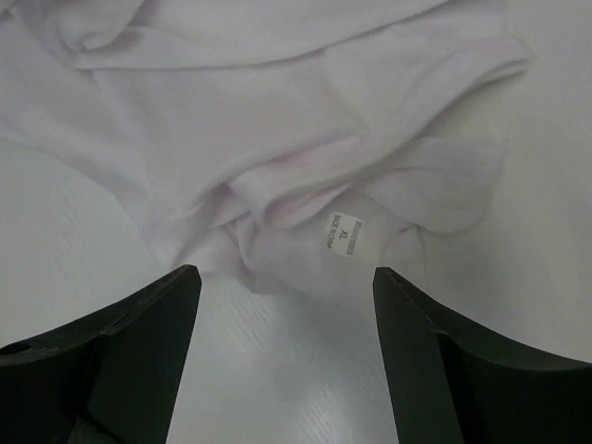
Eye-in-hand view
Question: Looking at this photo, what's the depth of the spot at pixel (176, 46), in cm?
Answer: Roughly 20.5 cm

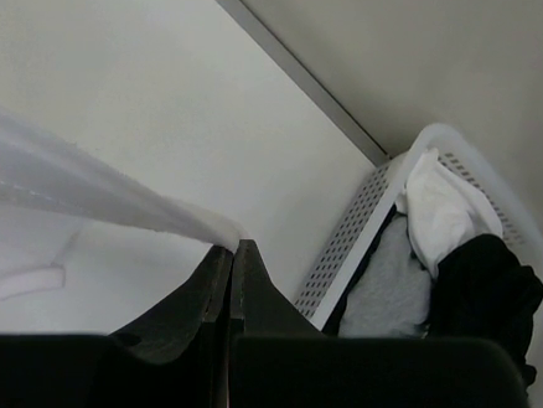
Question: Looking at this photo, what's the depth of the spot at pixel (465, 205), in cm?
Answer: Roughly 52.2 cm

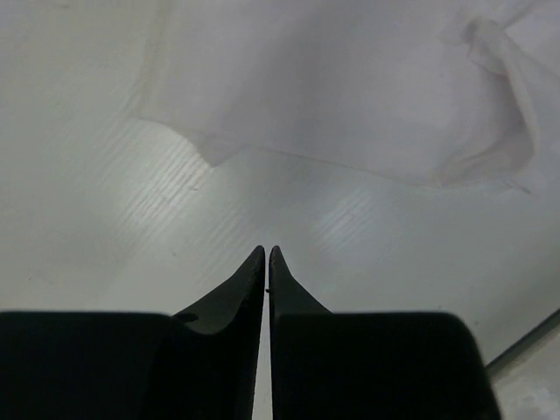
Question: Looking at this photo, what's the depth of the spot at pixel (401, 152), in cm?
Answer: Roughly 23.2 cm

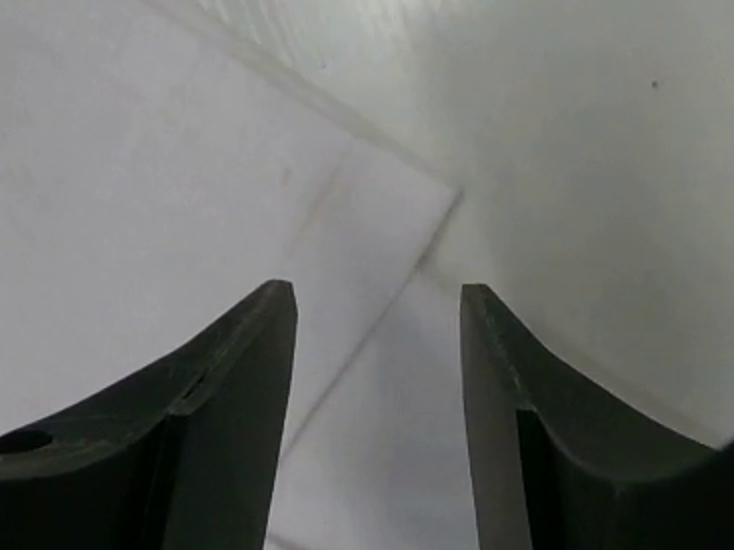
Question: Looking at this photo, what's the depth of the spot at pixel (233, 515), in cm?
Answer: Roughly 10.1 cm

